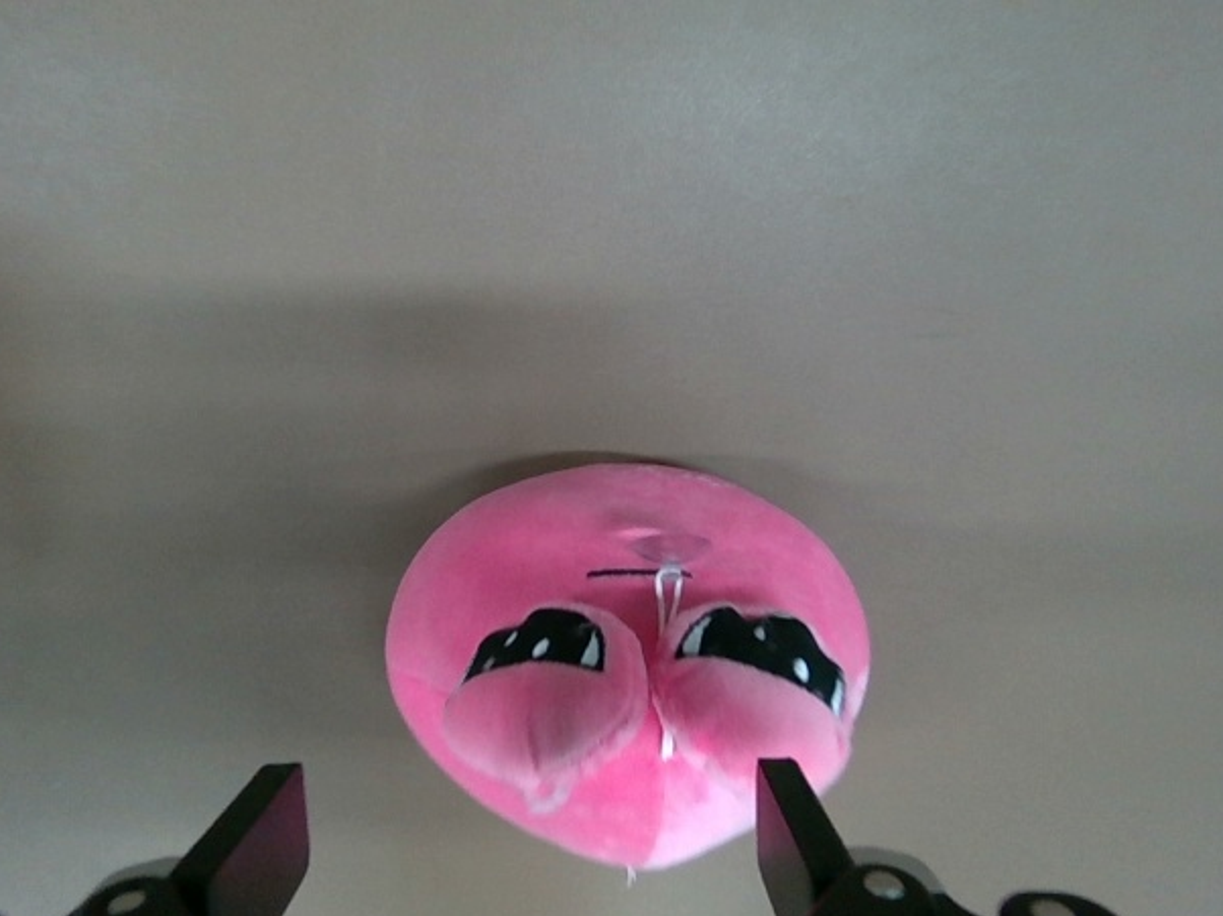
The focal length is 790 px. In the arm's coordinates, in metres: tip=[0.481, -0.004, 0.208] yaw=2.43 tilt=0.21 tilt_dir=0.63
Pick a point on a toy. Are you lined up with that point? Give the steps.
Toy: pixel (616, 634)
Going straight down, the gripper lands at: (552, 644)
Gap right in the picture ≈ 0.018 m
Gap up in the picture ≈ 0.000 m
Picture right, in the arm's axes = (cos(yaw), sin(yaw)) = (cos(2.43), sin(2.43)) = (-0.757, 0.653)
Picture up, in the arm's axes = (-sin(yaw), cos(yaw)) = (-0.653, -0.757)
Move = gap right × picture right + gap up × picture up = 0.018 × (-0.757, 0.653) + 0.000 × (-0.653, -0.757) = (-0.014, 0.012) m
Goal = tip + move = (0.481, -0.004) + (-0.014, 0.012) = (0.467, 0.008) m
Length of the move = √((-0.014)² + 0.012²) = 0.018 m
Lined up (within 0.02 m)? 0.018 < 0.02, so yes
